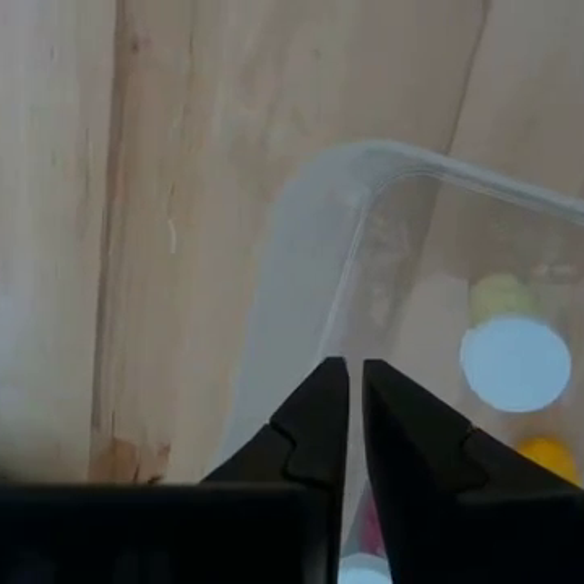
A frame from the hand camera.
Q1. Before the grasp: does the white round cap seen at x=516, y=362 fit within a 1 cm grip aperture? Write 1 for yes and 0 for no.
A1. 0

Q2. What's the camera depth reading for the white round cap seen at x=516, y=362?
A2. about 14.1 cm

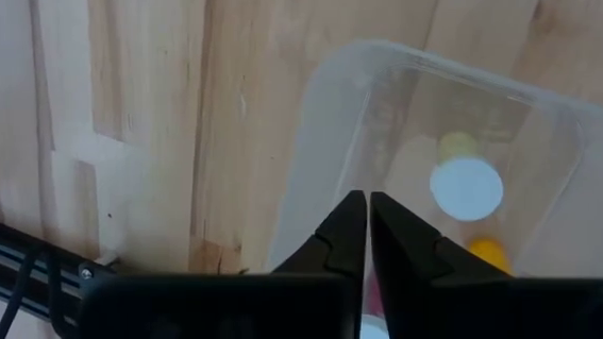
Q3. What's the camera depth reading for the white round cap seen at x=466, y=183?
A3. about 14.0 cm

